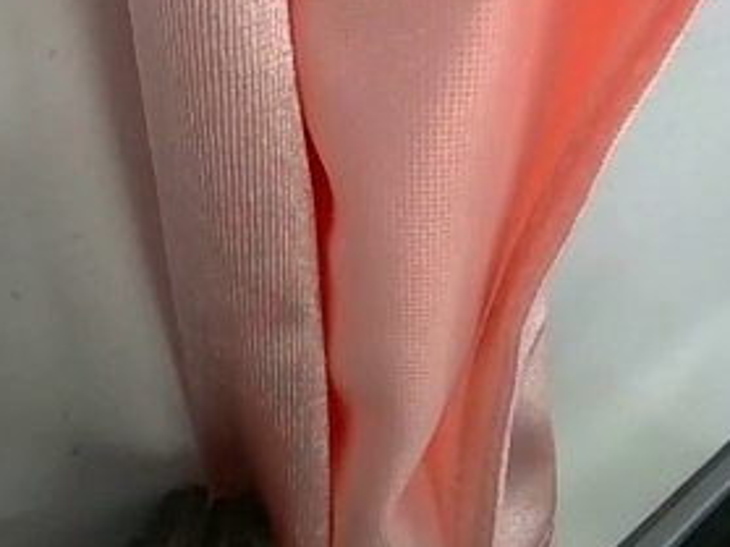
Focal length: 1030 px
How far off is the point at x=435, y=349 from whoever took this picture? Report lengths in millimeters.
around 131 mm
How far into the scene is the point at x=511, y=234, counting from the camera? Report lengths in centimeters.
around 14.1 cm
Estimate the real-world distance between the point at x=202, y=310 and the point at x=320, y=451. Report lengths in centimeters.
around 2.5 cm
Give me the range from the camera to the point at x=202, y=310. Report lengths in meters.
around 0.121 m
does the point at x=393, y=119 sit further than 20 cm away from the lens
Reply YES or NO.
NO
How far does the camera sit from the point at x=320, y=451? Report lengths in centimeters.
around 13.1 cm
